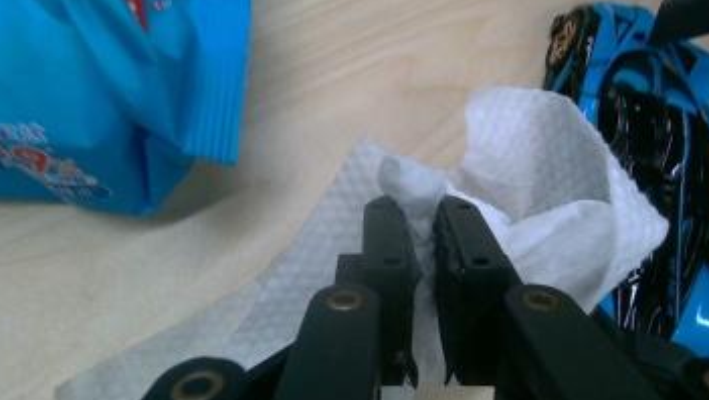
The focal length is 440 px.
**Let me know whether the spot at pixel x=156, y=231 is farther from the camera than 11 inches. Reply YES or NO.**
NO

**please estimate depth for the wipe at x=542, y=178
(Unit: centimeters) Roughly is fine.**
10 centimeters

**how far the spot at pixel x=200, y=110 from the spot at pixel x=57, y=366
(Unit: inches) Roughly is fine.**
3 inches

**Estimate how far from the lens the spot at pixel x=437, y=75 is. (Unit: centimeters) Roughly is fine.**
17 centimeters

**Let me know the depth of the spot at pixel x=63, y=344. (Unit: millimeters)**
117 millimeters

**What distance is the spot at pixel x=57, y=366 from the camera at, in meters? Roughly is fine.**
0.12 meters

